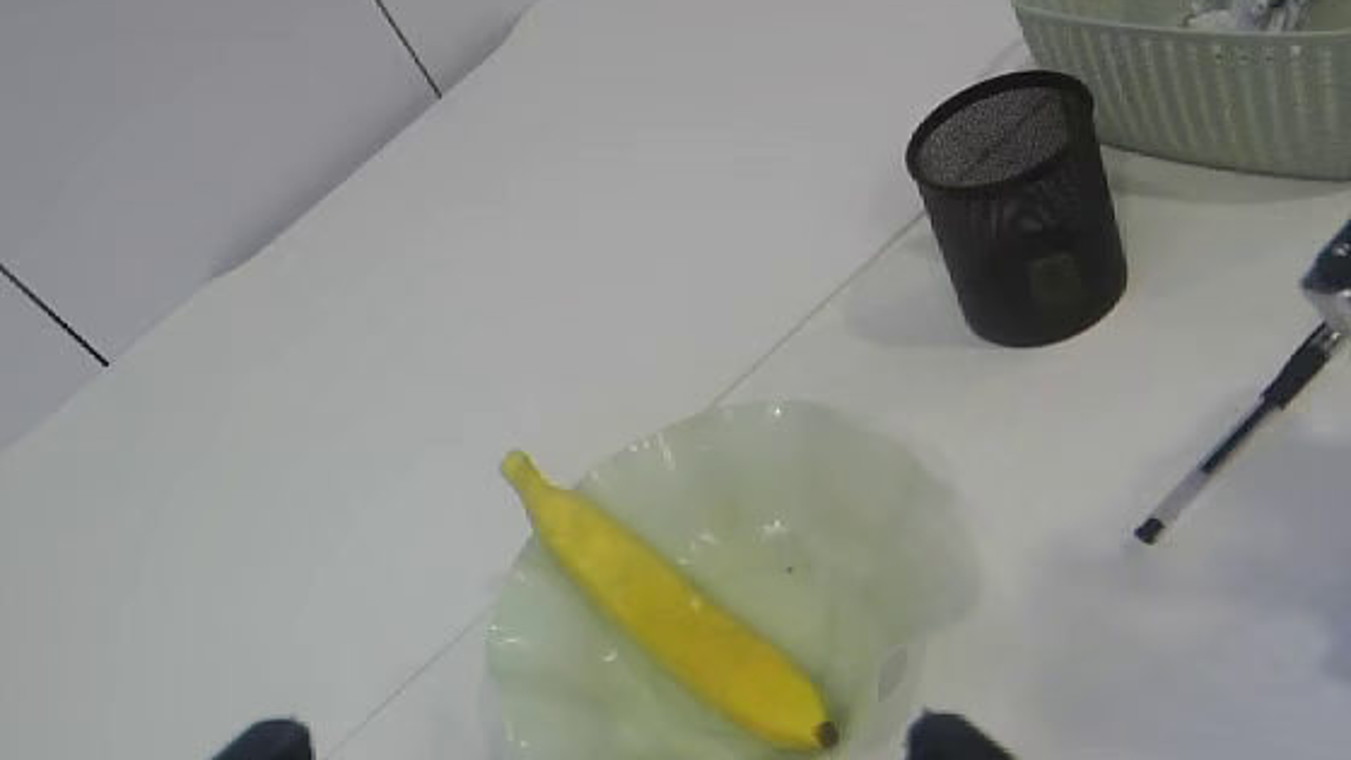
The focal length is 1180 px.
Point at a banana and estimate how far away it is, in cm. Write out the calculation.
Pixel: (664, 604)
Edge pixels: (636, 642), (689, 576)
Apparent size = √((689 - 636)² + (642 - 576)²) = 85 px
Real size ≈ 4.1 cm
Depth = focal length · real size / apparent size = 1180 · 4.1 / 85 = 56.9 cm
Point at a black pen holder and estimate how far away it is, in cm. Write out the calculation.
Pixel: (1019, 203)
Edge pixels: (983, 84), (1068, 338)
Apparent size = √((1068 - 983)² + (338 - 84)²) = 268 px
Real size ≈ 13.1 cm
Depth = focal length · real size / apparent size = 1180 · 13.1 / 268 = 57.7 cm
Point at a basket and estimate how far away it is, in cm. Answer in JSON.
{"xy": [1207, 73], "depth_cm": 56.7}
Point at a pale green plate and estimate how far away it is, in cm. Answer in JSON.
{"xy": [867, 517], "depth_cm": 54.7}
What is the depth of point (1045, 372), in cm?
58.8
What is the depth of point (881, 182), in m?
0.740
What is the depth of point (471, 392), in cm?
80.7
